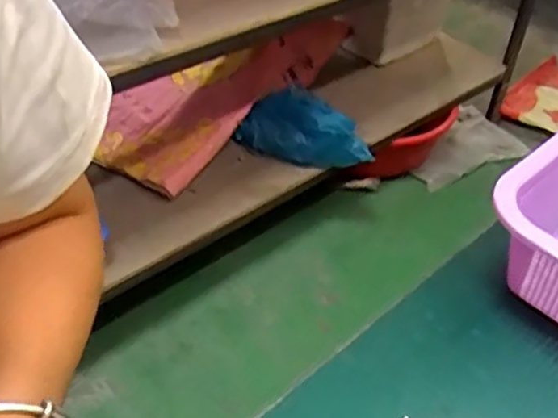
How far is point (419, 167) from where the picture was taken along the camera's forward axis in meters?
1.580

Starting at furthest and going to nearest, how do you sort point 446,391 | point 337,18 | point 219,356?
point 337,18 → point 219,356 → point 446,391

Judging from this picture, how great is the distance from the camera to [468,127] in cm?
172.9

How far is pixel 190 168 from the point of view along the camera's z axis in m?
1.282

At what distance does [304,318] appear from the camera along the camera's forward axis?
1294mm

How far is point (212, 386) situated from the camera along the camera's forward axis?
119.9cm

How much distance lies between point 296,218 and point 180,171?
309mm

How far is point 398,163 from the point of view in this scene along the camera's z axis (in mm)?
1547

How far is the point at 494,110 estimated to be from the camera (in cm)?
177.9

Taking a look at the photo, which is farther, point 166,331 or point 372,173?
point 372,173

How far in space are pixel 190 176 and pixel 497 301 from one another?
924 mm

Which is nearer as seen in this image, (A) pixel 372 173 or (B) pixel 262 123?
(B) pixel 262 123

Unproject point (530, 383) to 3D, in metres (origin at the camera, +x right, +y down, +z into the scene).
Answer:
(0.151, 0.105, 0.380)

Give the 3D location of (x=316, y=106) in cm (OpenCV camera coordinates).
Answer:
(7.6, -20.8, 129.5)

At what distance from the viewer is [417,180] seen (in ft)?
5.240

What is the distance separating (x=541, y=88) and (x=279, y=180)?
0.975m

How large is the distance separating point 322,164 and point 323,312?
0.308 meters

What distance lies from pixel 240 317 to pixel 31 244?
3.201ft

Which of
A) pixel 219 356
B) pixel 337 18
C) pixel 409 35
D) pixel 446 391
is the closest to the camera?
pixel 446 391

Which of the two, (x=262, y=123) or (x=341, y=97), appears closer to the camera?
(x=262, y=123)

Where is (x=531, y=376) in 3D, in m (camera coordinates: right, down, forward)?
(0.154, 0.102, 0.384)

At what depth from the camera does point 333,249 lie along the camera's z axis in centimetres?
143.3

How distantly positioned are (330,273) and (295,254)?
0.086 meters
